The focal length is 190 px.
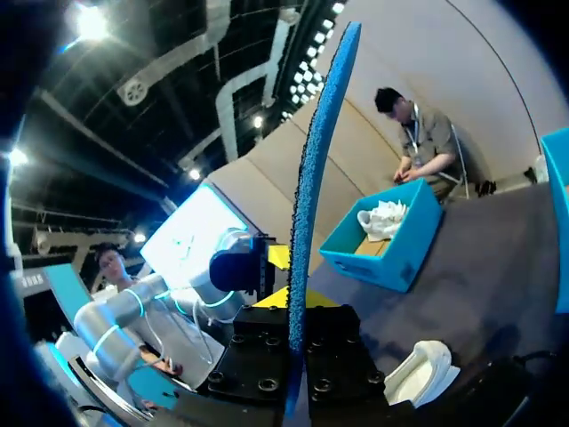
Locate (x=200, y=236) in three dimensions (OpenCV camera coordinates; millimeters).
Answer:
(-942, 171, 1652)

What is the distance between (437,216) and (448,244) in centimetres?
11.4

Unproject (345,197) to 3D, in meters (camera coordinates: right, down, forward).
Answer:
(0.660, -0.296, 2.504)

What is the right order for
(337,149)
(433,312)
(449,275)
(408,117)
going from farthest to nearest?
(337,149), (408,117), (449,275), (433,312)

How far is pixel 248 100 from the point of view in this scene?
15.237 ft

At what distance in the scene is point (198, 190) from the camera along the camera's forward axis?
1.686 m

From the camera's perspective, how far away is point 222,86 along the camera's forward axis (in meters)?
3.677

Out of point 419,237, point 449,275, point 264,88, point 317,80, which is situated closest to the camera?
point 449,275

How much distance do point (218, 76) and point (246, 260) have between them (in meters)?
5.057

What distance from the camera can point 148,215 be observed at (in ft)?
15.447

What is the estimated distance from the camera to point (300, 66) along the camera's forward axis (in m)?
3.822

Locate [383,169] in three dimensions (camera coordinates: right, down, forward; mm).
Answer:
(1244, -708, 2437)

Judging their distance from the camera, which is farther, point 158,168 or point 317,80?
point 158,168

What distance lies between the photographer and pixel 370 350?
0.335 meters

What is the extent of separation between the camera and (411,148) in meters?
1.136

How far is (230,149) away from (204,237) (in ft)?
16.190

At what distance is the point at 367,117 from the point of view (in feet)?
7.435

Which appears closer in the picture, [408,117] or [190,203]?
[408,117]

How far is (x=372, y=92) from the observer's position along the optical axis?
129.3cm

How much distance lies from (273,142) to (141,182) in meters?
4.549

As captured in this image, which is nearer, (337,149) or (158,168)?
(337,149)

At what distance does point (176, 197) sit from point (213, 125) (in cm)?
249.1

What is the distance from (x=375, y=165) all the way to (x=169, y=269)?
284.5 cm
